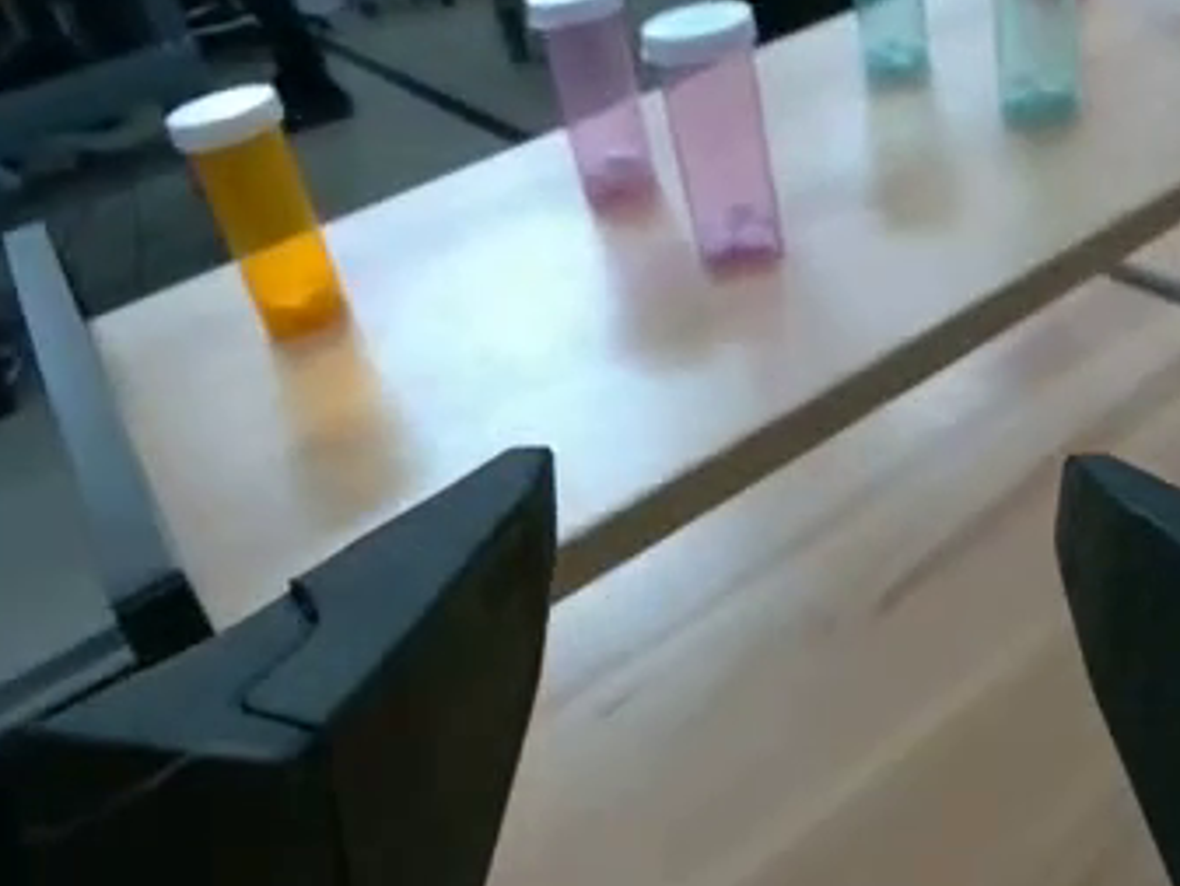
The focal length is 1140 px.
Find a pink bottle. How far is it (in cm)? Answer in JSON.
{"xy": [698, 40], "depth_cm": 25.6}
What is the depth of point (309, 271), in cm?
29.3
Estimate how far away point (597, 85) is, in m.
0.32
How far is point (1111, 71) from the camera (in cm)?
35.1
